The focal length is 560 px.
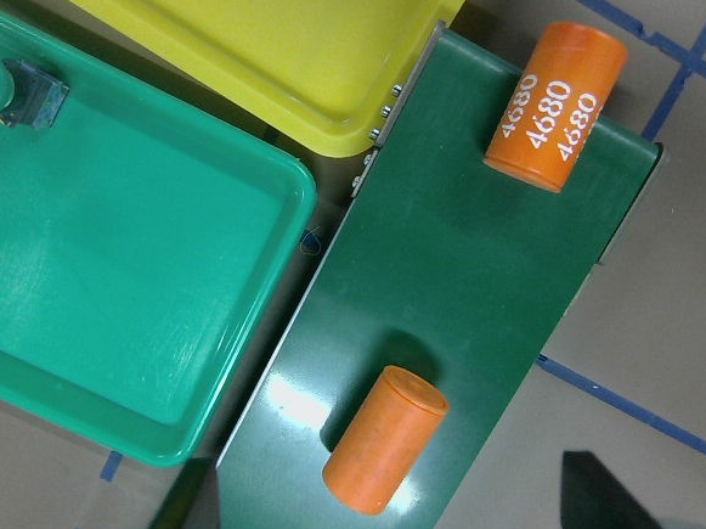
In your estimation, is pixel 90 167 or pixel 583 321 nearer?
pixel 90 167

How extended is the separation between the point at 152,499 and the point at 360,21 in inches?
15.65

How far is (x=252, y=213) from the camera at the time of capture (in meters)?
0.407

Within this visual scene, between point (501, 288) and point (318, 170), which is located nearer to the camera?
point (501, 288)

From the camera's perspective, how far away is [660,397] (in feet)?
1.444

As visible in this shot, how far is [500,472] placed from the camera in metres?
0.450

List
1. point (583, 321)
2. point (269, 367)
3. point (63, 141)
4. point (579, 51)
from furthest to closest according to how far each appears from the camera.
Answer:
1. point (583, 321)
2. point (63, 141)
3. point (269, 367)
4. point (579, 51)

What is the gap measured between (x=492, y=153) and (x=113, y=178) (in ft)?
0.868

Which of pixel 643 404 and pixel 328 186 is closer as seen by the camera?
pixel 328 186

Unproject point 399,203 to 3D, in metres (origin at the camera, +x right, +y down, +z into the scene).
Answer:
(0.028, -0.037, 0.341)

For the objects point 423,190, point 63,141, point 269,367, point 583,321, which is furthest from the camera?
point 583,321

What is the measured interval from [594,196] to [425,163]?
10.4 centimetres

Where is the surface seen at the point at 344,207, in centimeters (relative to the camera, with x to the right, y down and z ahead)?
(-0.6, -4.2, 40.9)

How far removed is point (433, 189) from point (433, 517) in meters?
0.221

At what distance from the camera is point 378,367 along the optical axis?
362 millimetres

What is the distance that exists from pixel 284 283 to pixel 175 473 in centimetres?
17.9

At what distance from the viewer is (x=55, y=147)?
0.396 metres

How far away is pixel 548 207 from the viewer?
0.341m

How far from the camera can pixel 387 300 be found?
1.159ft

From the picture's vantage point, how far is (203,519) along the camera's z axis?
13.2 cm

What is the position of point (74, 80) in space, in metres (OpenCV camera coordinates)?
(-0.192, -0.127, 0.384)

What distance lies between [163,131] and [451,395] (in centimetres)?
26.7

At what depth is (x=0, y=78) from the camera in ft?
1.040
